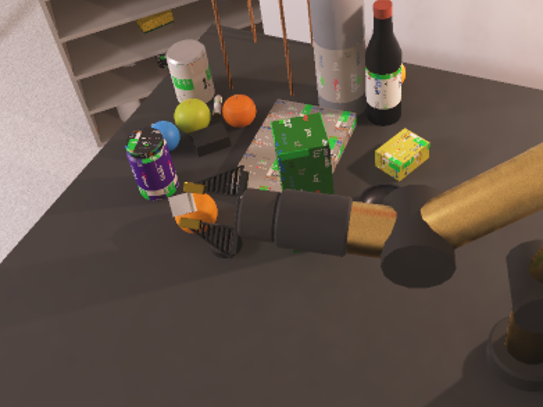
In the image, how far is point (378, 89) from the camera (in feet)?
4.030

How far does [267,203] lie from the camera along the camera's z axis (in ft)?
2.512

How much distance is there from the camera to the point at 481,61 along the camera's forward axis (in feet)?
5.200

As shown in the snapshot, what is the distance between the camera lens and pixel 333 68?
4.025 ft

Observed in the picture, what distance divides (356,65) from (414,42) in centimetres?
45.4

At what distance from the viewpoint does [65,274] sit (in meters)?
1.151

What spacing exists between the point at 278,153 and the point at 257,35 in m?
0.619

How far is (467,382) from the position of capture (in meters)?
0.955

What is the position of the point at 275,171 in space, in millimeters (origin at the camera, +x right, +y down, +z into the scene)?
(7, -53, 1211)

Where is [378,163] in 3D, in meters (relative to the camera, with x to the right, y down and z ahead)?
(0.177, -0.067, 1.213)

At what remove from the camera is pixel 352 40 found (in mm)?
1188

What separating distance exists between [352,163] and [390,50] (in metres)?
0.197

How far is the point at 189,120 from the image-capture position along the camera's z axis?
1.291m
